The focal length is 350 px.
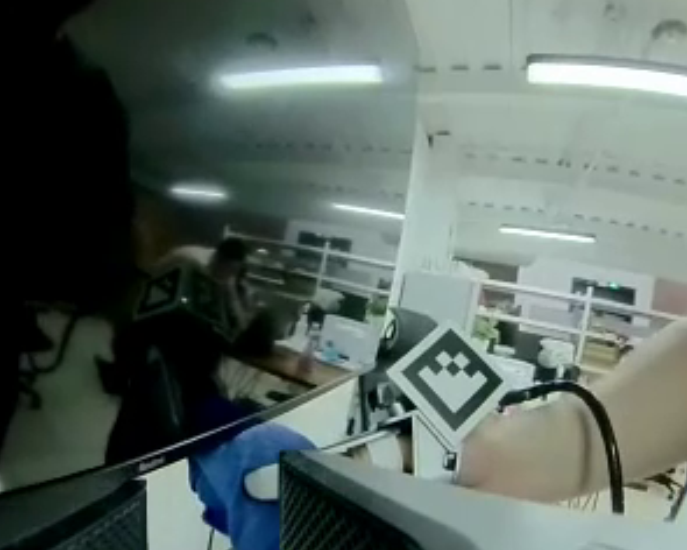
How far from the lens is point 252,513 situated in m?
0.199

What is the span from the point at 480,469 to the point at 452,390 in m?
0.058

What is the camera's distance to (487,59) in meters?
2.294

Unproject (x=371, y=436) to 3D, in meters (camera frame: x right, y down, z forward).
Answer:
(0.023, 0.107, 0.231)

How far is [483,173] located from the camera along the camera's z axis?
3785 mm

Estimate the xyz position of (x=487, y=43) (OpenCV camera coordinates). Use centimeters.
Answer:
(100.7, -144.1, 213.2)

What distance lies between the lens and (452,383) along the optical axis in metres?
0.241

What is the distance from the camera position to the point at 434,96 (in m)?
2.519

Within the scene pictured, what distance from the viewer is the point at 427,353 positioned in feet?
0.827

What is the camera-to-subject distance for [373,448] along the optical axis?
0.228m

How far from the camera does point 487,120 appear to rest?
3.029m

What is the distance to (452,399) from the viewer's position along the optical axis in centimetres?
23.5

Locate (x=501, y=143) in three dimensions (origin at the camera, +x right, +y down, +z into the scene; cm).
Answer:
(153.9, -121.4, 337.6)
